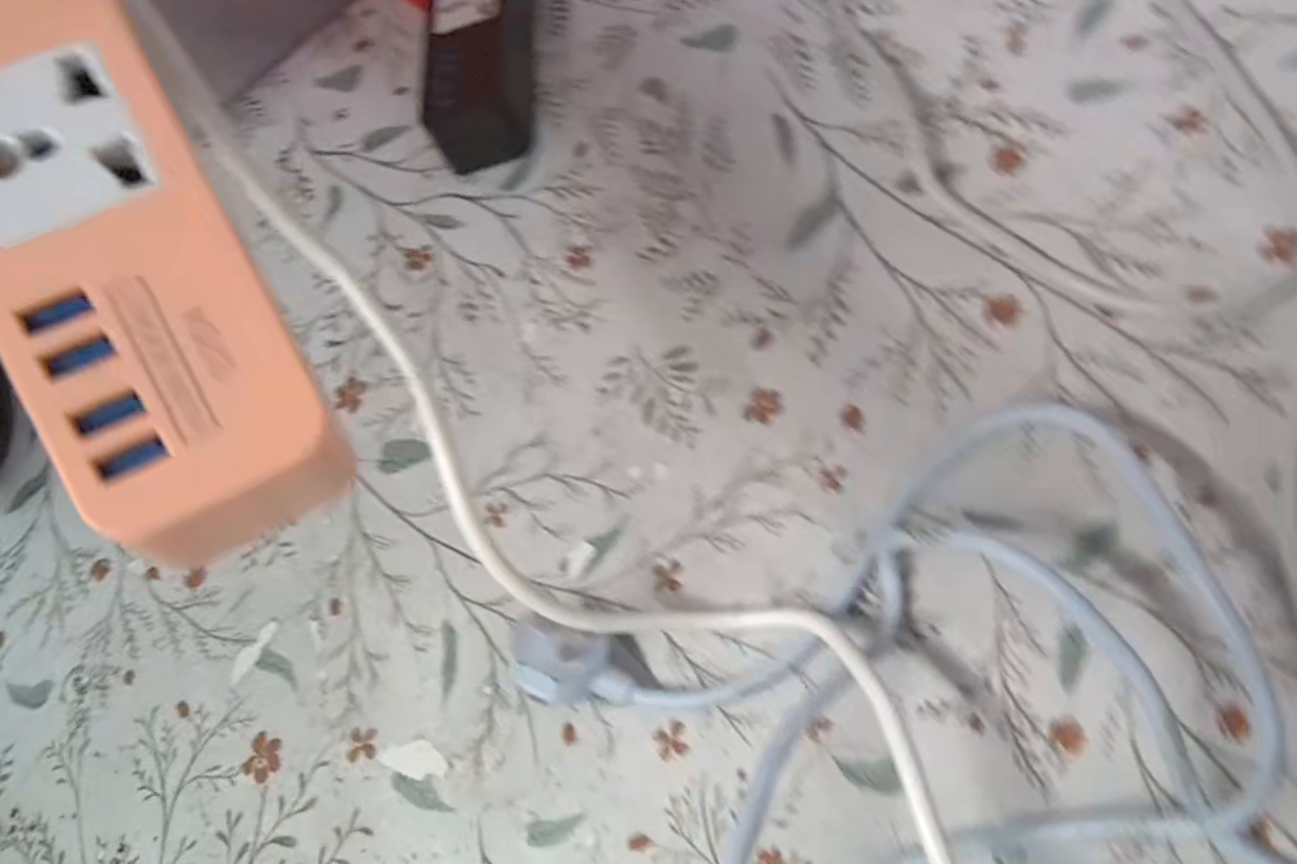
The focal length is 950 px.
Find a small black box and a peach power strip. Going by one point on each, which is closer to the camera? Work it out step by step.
Small black box: at (480, 6), depth ≈ 49.5 cm
Peach power strip: at (159, 372), depth ≈ 18.6 cm
Comparison: 18.6 < 49.5
Closer to the camera: peach power strip
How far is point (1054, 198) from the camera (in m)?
0.408
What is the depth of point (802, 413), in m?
0.398
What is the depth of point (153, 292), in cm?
18.8
